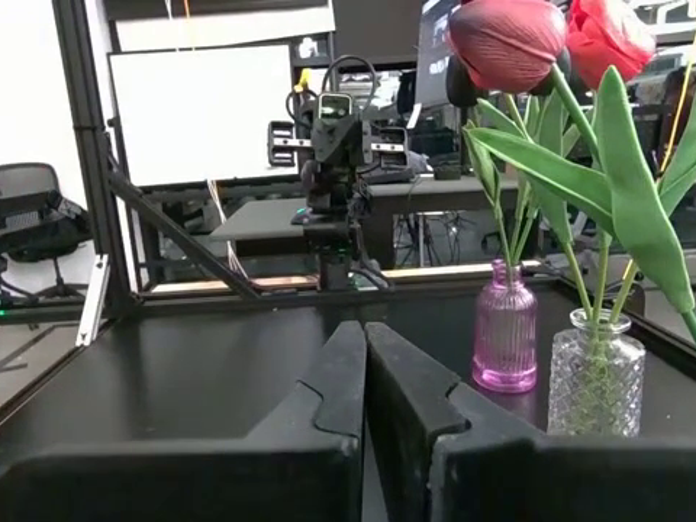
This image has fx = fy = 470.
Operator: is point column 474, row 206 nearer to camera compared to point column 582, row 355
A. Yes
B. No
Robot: B. No
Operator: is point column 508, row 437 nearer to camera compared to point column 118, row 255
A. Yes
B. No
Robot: A. Yes
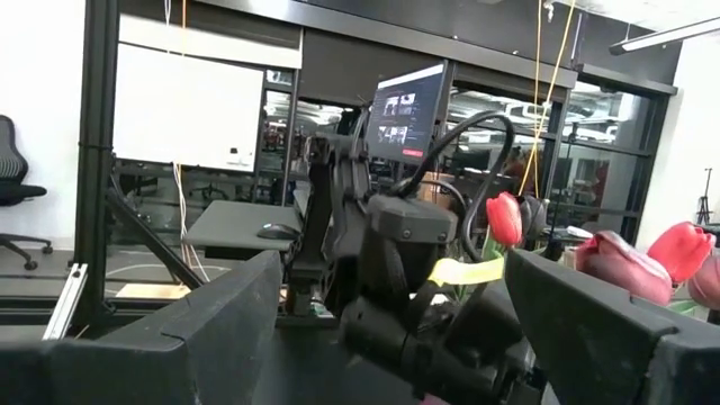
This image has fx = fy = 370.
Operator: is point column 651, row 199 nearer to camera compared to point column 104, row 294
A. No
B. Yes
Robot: A. No
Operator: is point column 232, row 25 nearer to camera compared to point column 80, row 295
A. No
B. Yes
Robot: A. No
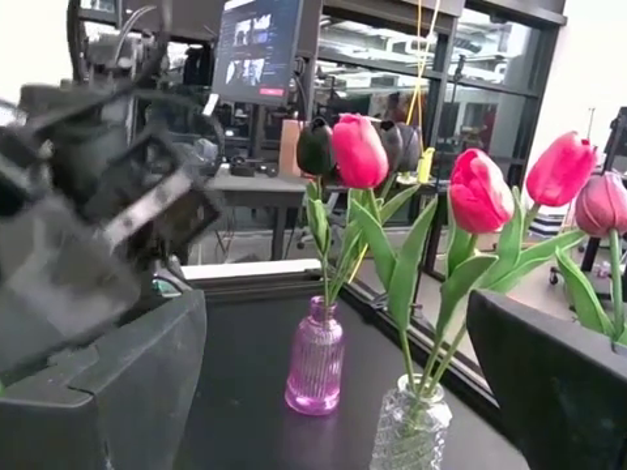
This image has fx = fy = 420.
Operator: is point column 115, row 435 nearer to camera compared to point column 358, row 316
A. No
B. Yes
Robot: B. Yes
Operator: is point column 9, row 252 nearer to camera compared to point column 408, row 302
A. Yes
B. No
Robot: A. Yes
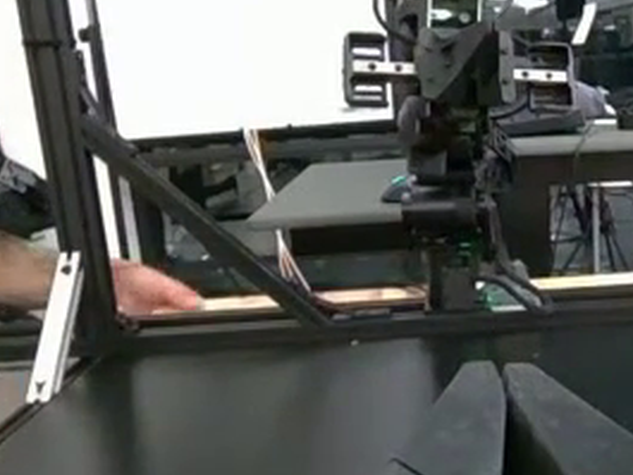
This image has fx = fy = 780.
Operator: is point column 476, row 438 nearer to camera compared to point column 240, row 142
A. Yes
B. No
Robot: A. Yes
